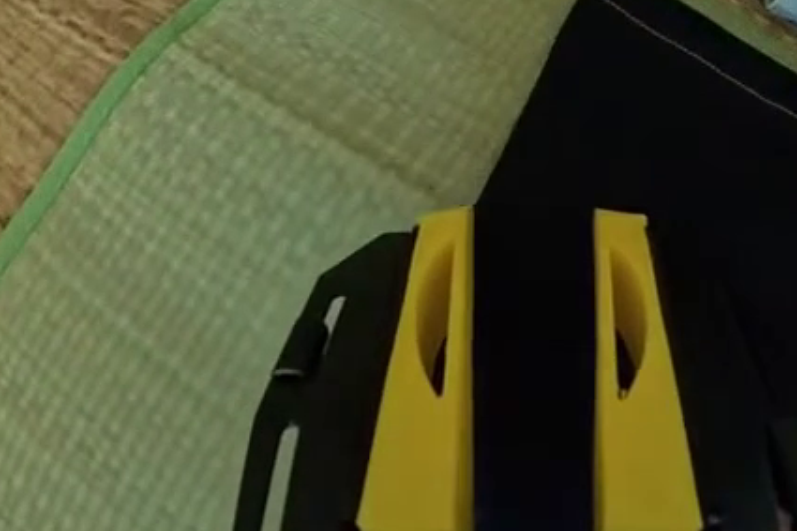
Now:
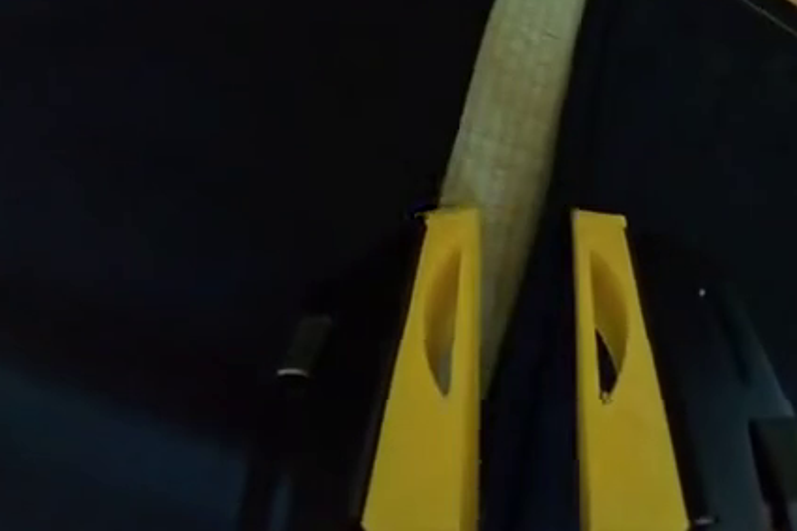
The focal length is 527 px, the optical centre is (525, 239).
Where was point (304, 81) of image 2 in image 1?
out of view
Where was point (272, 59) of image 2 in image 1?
out of view
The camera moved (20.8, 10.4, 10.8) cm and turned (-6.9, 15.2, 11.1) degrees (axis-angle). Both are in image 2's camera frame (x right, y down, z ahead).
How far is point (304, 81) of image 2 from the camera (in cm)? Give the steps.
Same point in image 1: out of view, so can't triangulate
Estimated depth ≈ 19.8 cm
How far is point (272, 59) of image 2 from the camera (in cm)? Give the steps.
Same point in image 1: out of view, so can't triangulate
Estimated depth ≈ 19.4 cm
